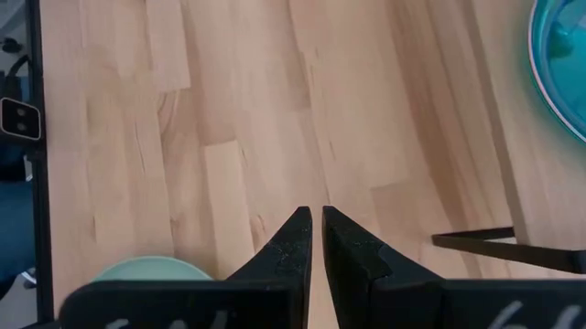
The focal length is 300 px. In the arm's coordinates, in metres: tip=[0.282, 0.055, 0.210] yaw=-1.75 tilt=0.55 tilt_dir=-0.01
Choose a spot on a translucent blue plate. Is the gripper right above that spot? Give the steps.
Translucent blue plate: at (558, 15)
Spot straight below the gripper: (321, 221)
Gap right in the image ≈ 0.151 m
Gap up in the image ≈ 0.126 m
Image right, in the arm's axes = (cos(yaw), sin(yaw)) = (cos(-1.75), sin(-1.75)) = (-0.178, -0.984)
Image up, in the arm's axes = (-sin(yaw), cos(yaw)) = (0.984, -0.178)
Move = gap right × image right + gap up × image up = 0.151 × (-0.178, -0.984) + 0.126 × (0.984, -0.178) = (0.097, -0.171) m
Goal = tip + move = (0.282, 0.055) + (0.097, -0.171) = (0.379, -0.116) m
Distance to move = √(0.097² + (-0.171)²) = 0.197 m
Lined up (within 0.02 m)? 0.197 ≥ 0.02, so no
